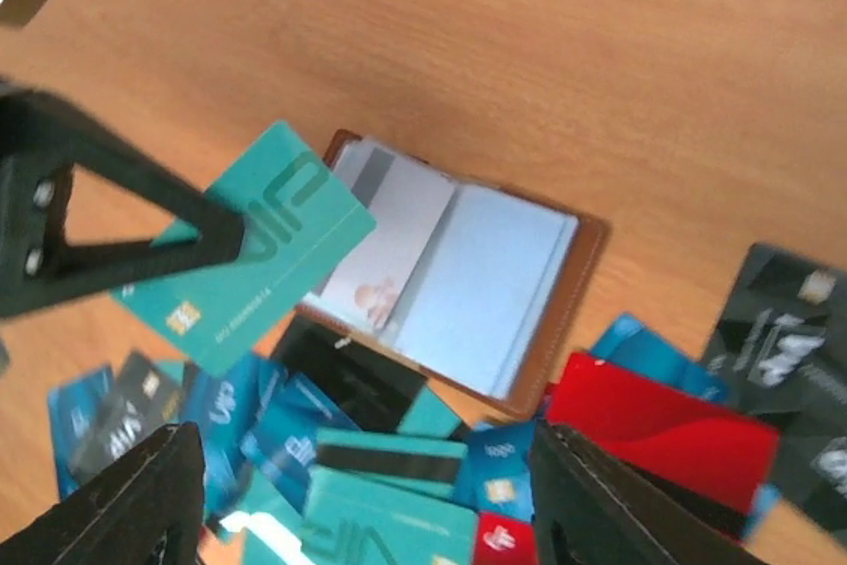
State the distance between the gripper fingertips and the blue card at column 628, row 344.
approximately 8.3 inches
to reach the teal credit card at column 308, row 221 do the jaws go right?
no
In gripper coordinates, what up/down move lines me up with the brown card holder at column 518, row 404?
down by 4.4 inches
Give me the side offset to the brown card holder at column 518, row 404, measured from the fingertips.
right by 2.8 inches
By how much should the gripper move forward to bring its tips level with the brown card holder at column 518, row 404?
approximately 5.6 inches
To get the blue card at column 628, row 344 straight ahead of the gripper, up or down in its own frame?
down
